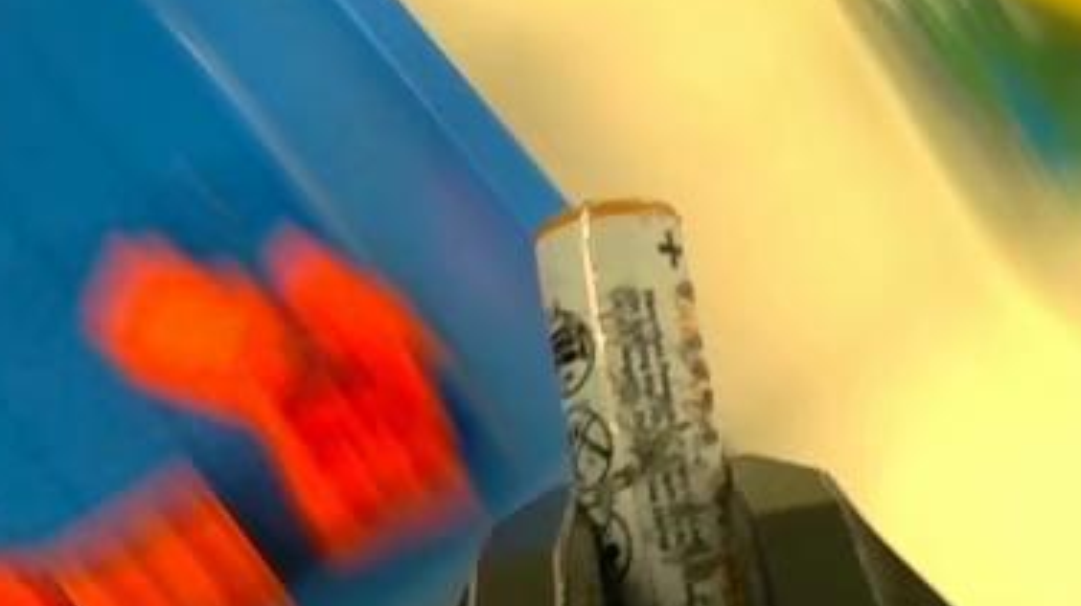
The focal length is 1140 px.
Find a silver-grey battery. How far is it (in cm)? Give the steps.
Pixel: (654, 486)
Edge pixels: (572, 482), (722, 455)
Span in the image = sqrt((722 - 572)^2 + (482 - 455)^2) = 152 px
Physical span ≈ 1.3 cm
Distance from the camera = focal length * physical span / span in the image = 1140 * 1.3 / 152 = 9.8 cm
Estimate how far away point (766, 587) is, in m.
0.075
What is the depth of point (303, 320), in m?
0.221
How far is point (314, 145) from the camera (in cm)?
22.3
